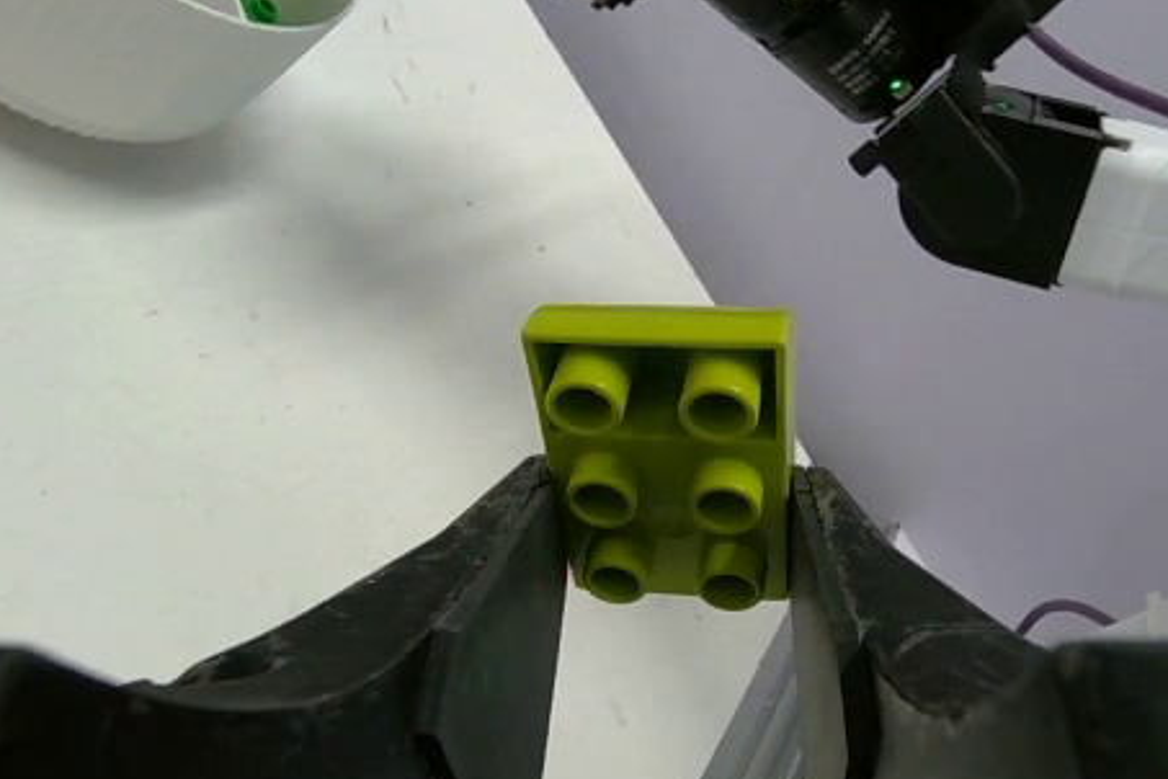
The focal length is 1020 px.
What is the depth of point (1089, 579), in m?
0.755
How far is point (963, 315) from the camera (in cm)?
72.2
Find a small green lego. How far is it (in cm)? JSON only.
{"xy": [663, 403], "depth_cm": 13.2}
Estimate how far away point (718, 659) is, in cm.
53.7
